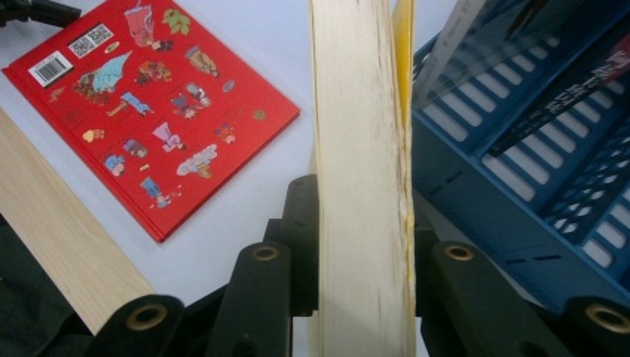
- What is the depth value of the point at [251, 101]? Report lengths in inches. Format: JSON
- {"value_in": 12.4}
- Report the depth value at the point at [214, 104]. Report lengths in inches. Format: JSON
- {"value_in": 12.3}
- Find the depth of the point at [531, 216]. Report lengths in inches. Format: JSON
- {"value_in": 8.0}
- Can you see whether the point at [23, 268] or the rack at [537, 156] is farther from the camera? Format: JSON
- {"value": "point at [23, 268]"}
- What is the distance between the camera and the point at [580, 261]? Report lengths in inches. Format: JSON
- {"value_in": 7.8}
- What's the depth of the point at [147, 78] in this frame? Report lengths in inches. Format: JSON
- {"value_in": 12.6}
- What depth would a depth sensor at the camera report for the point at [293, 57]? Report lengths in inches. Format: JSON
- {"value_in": 13.4}
